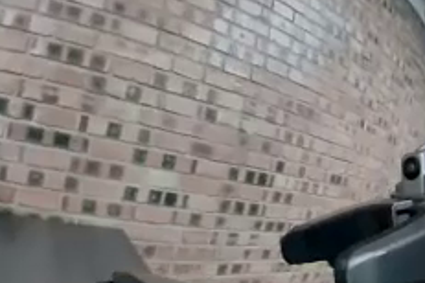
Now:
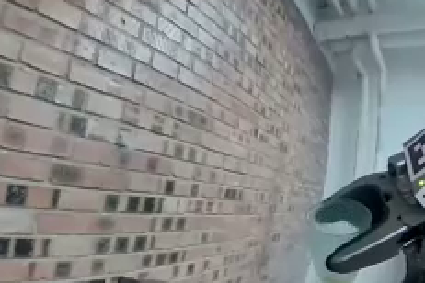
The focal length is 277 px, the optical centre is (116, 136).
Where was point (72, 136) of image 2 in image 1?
[206, 123]
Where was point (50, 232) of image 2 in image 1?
[189, 190]
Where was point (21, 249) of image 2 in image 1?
[169, 200]
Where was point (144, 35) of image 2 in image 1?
[259, 45]
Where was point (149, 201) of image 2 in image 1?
[263, 176]
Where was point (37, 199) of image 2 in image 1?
[182, 166]
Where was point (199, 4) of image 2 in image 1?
[304, 11]
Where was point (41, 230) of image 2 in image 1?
[183, 188]
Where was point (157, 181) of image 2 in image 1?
[269, 160]
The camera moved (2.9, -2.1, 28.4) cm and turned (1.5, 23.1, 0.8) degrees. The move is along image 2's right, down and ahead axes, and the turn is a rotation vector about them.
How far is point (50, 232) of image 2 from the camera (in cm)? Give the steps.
Match in image 1: (189, 190)
Lens distortion: too large to triangulate
Depth ~ 61.2 cm
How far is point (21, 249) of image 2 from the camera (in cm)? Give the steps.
Match in image 1: (169, 200)
Lens distortion: too large to triangulate
Depth ~ 56.9 cm
